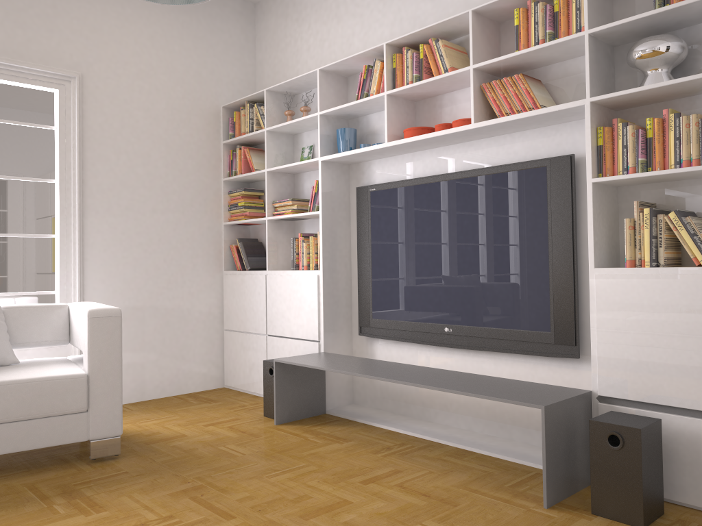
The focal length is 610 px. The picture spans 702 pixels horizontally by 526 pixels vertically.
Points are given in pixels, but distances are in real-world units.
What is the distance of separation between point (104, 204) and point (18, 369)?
165cm

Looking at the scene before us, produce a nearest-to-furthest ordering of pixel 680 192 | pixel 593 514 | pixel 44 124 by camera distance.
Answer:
pixel 593 514 → pixel 680 192 → pixel 44 124

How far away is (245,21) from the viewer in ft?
18.3

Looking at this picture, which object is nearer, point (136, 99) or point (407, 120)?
point (407, 120)

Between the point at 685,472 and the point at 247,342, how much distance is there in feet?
11.0

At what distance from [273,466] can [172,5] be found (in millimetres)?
2332

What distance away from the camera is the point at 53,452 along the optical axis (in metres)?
3.50

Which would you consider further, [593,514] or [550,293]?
[550,293]

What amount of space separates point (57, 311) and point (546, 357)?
2937mm

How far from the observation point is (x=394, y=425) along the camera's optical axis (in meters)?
3.89

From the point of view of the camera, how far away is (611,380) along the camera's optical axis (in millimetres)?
2804

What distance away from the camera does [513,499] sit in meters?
2.69

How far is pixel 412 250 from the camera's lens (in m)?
3.99

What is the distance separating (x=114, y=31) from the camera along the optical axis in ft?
15.6

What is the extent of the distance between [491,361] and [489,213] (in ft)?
2.92

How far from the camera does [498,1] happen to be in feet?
10.8

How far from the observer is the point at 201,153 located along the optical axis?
17.2ft

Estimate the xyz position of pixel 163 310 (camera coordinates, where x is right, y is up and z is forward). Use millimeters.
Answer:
(-1528, -492, 4953)

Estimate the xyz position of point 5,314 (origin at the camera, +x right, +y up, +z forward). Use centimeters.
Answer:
(-205, -38, 361)

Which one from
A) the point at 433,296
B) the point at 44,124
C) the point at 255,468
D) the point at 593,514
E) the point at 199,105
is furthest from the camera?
the point at 199,105

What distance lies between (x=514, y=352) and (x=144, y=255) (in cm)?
299

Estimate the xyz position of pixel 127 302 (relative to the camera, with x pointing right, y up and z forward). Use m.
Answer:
(-1.75, -0.41, 4.75)

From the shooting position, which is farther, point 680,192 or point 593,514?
point 680,192
